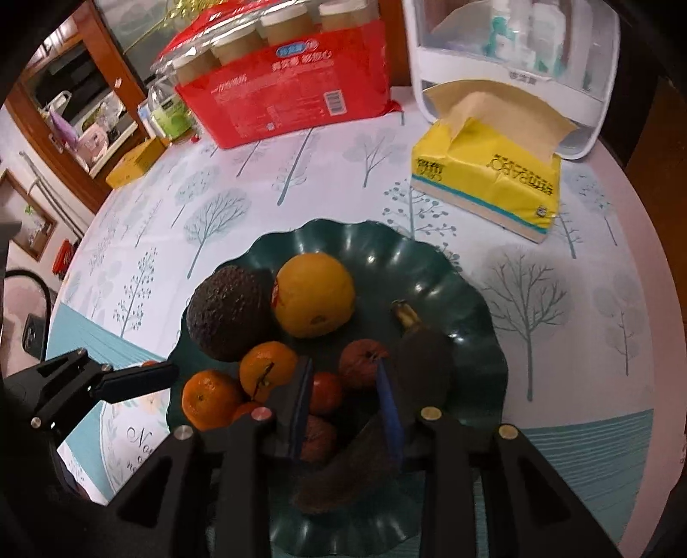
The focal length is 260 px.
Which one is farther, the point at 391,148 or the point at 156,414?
the point at 391,148

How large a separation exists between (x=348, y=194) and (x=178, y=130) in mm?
465

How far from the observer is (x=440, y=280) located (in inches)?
6.35

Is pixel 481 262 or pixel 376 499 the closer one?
pixel 376 499

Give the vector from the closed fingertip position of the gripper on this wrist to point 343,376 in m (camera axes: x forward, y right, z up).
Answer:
(0.013, -0.002, -0.009)

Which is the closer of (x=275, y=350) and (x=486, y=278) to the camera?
(x=275, y=350)

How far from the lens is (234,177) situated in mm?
298

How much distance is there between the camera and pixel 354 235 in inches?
7.39

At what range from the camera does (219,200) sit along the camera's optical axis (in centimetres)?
28.2

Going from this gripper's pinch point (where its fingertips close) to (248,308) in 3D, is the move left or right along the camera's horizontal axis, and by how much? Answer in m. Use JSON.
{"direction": "left", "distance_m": 0.059}

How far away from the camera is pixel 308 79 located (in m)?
0.235

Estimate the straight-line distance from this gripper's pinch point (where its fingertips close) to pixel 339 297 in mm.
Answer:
41

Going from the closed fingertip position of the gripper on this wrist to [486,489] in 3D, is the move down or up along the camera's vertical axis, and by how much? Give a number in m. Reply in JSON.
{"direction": "down", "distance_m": 0.024}

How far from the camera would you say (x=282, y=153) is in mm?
297

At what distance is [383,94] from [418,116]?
2.24 inches

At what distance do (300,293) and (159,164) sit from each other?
0.539 metres

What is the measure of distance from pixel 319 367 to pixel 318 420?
0.134 feet

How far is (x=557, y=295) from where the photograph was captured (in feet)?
0.519

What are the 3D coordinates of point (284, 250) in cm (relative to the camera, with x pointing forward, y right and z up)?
(19.8, -4.6, 3.5)

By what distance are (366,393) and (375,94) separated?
1.119ft

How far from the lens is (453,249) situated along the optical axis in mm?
193

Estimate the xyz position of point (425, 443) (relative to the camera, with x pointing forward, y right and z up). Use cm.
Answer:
(6.9, 2.5, -4.6)

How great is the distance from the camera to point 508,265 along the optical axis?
178mm

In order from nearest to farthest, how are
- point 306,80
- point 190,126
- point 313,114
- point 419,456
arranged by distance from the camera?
point 419,456 → point 306,80 → point 313,114 → point 190,126

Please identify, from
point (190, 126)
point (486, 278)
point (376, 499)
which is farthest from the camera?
point (190, 126)

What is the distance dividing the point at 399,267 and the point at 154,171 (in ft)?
1.789

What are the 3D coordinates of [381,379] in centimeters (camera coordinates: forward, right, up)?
(10.4, 1.5, -3.5)
